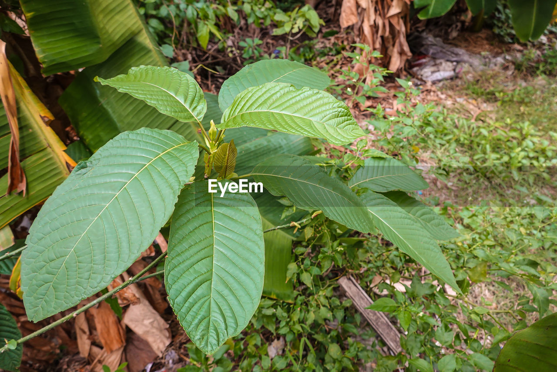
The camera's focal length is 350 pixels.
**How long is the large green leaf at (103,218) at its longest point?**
about 19.0 cm

